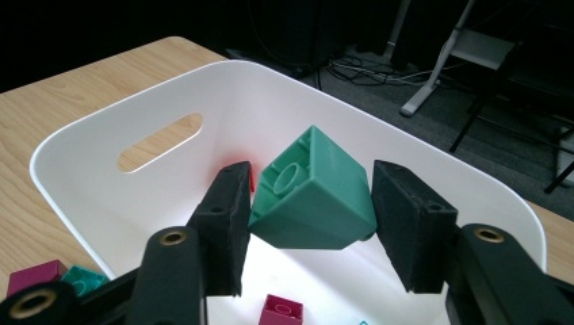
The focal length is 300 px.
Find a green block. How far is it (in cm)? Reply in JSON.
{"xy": [312, 194], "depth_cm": 8.2}
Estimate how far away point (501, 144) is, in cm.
159.1
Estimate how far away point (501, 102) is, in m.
1.90
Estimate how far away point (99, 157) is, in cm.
20.5
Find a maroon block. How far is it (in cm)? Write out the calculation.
Location: (283, 306)
Edge pixels: (263, 309), (302, 309)
Size in the image = 302 − 263 = 39 px
Real size ≈ 3.2 cm
Depth = focal length × real size / size in the image = 300 × 3.2 / 39 = 24.6 cm
